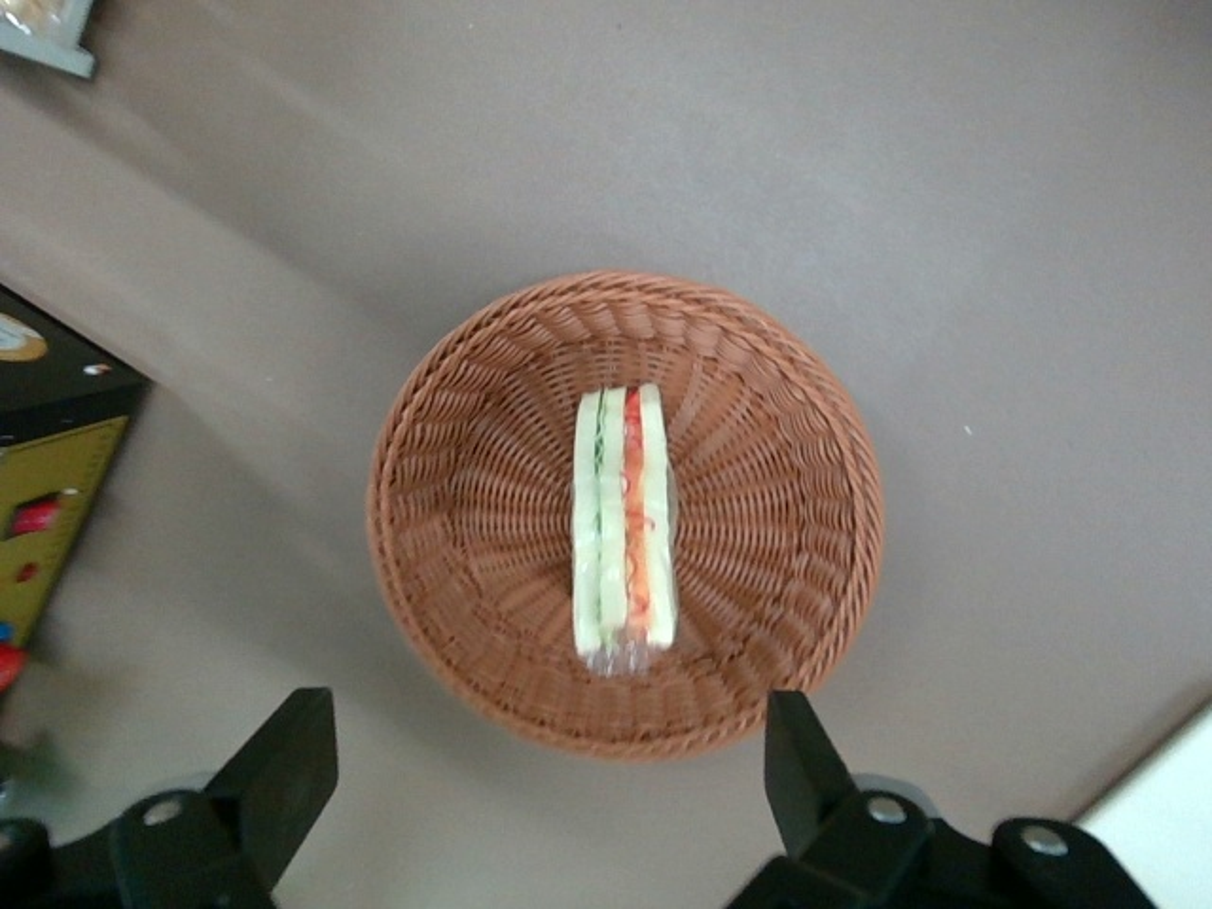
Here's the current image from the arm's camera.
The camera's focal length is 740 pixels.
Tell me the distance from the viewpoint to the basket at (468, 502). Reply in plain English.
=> The distance between the lens and the basket at (468, 502) is 468 mm.
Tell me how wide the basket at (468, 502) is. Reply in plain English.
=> The breadth of the basket at (468, 502) is about 291 mm.
